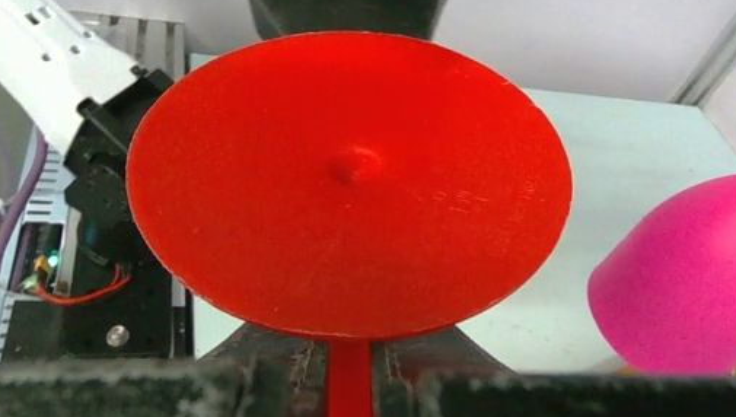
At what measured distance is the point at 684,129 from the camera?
2.770 ft

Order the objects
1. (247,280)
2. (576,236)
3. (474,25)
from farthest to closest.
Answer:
(474,25) → (576,236) → (247,280)

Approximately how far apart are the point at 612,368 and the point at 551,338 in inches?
2.19

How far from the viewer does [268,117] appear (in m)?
0.111

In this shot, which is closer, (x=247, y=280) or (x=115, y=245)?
(x=247, y=280)

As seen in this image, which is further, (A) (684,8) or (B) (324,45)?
(A) (684,8)

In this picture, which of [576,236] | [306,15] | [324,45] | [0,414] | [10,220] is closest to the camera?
[0,414]

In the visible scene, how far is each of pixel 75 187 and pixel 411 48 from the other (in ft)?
1.073

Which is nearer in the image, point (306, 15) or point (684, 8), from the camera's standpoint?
point (306, 15)

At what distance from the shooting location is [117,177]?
0.374 meters

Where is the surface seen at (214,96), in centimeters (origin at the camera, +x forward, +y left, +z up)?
(11.2, 2.8, 2.0)

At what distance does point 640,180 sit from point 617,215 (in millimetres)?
87

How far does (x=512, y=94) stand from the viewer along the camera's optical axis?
0.118m

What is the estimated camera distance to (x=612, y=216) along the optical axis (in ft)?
2.218

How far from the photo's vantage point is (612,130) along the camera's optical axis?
791 mm

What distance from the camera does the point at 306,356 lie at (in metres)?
0.083

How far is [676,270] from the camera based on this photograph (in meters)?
0.289

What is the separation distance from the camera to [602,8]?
0.786 metres

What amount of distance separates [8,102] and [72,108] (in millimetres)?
235

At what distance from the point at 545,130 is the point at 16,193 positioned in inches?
18.89

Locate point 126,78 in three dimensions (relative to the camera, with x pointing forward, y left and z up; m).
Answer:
(0.387, 0.152, 0.082)

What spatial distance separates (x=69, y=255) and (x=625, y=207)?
556 mm

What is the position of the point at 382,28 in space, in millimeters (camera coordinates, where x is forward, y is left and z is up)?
(166, -4, 48)
